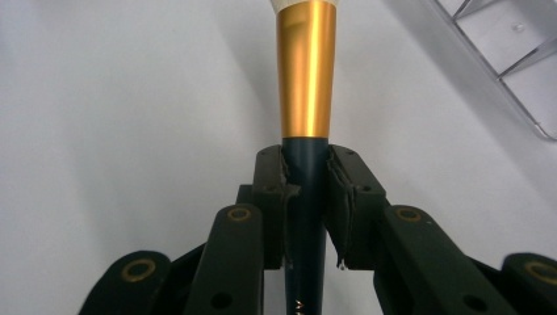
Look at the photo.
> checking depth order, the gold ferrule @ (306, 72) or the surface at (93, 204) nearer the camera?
gold ferrule @ (306, 72)
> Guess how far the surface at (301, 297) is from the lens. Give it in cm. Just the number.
9.2
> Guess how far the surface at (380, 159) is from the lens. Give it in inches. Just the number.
5.7
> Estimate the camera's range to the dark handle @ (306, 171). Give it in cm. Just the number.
9.2
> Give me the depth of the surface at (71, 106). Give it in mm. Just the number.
163
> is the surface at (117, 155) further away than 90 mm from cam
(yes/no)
yes
